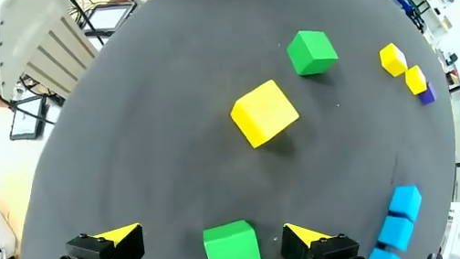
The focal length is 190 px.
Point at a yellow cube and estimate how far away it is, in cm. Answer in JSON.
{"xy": [263, 113], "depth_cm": 10.7}
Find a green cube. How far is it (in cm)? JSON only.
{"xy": [230, 243], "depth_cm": 10.0}
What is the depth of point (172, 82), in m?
0.137
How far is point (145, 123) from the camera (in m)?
0.133
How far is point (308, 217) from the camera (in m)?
0.134
